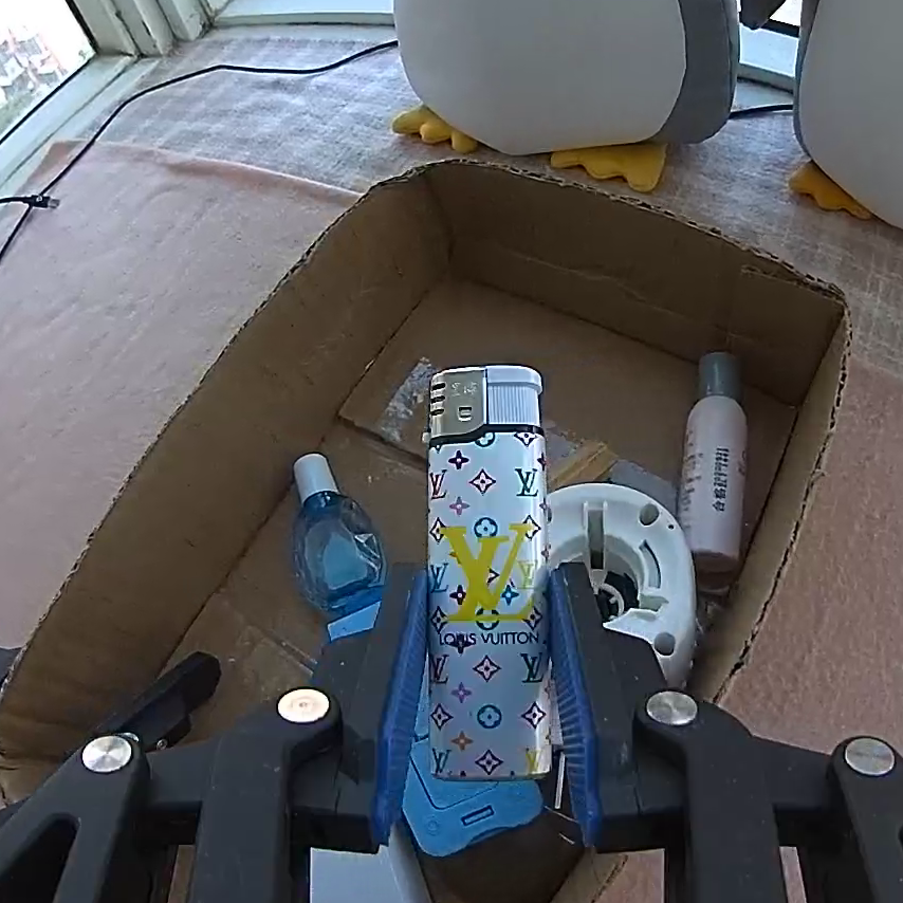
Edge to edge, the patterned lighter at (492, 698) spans 2.1 centimetres.
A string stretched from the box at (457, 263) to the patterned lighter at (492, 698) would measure 19.7 centimetres.
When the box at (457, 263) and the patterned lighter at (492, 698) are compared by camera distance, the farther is the box.
